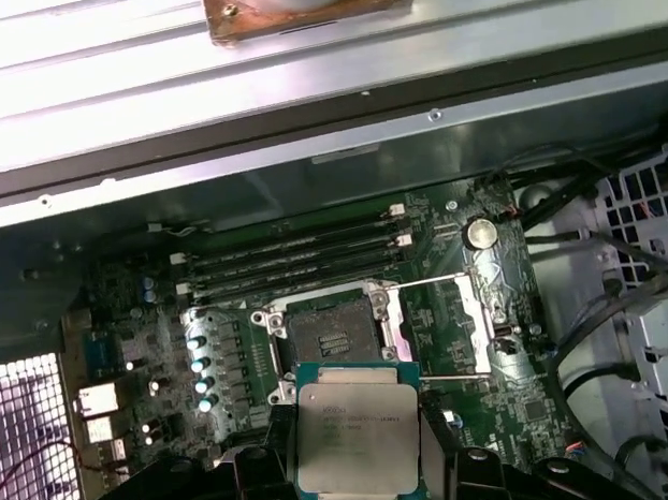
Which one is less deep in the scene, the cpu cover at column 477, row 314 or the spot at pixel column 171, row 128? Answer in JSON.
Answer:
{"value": "cpu cover at column 477, row 314"}
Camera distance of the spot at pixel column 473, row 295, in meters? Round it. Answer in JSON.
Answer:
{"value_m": 0.24}
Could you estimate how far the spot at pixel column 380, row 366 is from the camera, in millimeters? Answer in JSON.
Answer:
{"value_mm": 158}
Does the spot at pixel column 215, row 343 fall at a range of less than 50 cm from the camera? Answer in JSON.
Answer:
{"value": true}
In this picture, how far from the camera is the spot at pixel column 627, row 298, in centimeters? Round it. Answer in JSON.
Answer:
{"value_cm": 22}
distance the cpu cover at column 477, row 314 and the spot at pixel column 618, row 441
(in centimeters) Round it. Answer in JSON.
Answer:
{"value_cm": 16}
